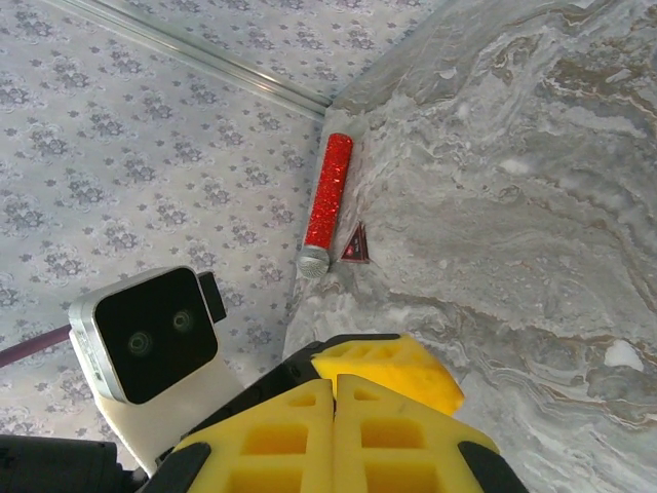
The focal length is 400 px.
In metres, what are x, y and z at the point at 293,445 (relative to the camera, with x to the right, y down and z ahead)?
(-0.007, 0.036, 0.072)

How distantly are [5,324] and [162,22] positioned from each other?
20.85 inches

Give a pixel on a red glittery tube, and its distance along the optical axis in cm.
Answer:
(331, 200), 61.8 cm

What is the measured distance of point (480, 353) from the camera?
34.4 centimetres

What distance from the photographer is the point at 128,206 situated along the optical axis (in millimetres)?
646

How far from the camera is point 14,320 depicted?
55.7 centimetres

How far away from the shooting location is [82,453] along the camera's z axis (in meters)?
0.189

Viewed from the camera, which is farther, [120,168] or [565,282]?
[120,168]

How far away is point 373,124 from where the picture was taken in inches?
23.92

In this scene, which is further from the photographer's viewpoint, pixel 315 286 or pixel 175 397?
pixel 315 286

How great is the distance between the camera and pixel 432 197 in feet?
1.470

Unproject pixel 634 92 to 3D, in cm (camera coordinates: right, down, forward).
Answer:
(21.8, -11.0, 28.4)

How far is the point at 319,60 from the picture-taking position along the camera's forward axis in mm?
709

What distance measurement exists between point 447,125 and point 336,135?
0.221 meters

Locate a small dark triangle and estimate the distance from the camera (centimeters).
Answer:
[355, 244], 55.5 centimeters

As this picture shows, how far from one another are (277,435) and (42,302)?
648 millimetres

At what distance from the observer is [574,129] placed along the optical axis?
1.042 ft

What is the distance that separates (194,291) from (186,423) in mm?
54

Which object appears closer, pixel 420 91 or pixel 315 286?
pixel 420 91
